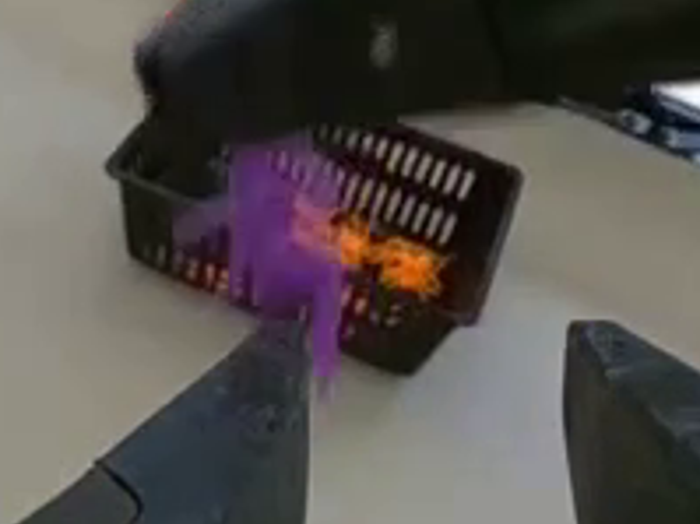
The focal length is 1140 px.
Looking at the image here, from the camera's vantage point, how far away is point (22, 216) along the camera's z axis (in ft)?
1.541

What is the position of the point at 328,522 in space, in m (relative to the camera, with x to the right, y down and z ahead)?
(-0.008, 0.089, 0.402)

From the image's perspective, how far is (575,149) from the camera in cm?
59.4

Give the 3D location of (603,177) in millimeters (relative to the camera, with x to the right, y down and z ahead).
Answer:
(128, -44, 587)

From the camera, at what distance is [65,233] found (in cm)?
46.9

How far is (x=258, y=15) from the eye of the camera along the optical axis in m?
0.116

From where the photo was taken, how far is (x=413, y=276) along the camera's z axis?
0.496m

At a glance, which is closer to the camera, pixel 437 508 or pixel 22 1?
pixel 437 508

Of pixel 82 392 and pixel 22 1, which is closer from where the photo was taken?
pixel 82 392

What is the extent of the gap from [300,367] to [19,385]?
1.097 feet

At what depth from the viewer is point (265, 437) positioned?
0.262 feet

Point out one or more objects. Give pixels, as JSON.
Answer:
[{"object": "purple trinket", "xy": [283, 230]}]

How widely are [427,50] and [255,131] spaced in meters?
0.021

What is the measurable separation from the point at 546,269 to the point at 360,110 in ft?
1.393

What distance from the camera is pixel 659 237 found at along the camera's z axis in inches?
22.59

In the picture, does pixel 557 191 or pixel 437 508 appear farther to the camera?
pixel 557 191

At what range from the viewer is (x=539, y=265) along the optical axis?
539mm

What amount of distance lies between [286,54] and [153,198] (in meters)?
0.322
